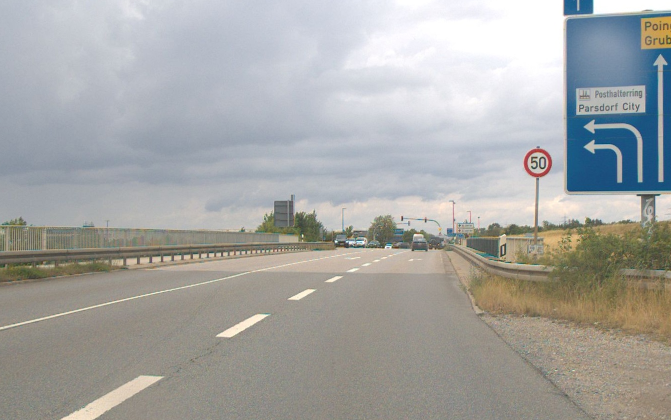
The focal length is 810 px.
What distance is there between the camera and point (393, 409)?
6.60 m

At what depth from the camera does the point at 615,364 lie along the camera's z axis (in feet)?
29.0

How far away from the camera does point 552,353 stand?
10.1 metres

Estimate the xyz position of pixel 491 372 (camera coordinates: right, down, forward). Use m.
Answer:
(1.65, 1.63, 8.47)

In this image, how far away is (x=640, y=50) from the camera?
1552 centimetres

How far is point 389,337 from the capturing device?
11.2m

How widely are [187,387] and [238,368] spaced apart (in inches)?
40.6

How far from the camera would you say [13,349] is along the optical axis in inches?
379

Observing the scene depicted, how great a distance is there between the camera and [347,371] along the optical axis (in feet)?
27.6

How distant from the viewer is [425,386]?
764cm

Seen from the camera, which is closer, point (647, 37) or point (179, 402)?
point (179, 402)

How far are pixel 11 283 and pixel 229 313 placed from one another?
27.2 feet

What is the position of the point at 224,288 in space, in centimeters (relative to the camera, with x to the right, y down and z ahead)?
(-272, 183, 1972)

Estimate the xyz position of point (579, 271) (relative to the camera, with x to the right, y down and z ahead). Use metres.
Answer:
(4.21, 1.02, 13.84)

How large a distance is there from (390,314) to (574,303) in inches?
123

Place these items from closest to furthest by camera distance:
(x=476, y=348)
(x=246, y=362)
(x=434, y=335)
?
1. (x=246, y=362)
2. (x=476, y=348)
3. (x=434, y=335)

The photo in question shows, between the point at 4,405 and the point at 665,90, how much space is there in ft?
45.1

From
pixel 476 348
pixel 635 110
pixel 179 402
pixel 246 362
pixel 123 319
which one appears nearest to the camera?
pixel 179 402

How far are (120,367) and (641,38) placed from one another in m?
12.4

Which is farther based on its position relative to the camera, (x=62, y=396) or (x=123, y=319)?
(x=123, y=319)

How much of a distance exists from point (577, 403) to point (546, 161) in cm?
1029

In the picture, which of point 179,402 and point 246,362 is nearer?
point 179,402

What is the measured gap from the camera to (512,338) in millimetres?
11463
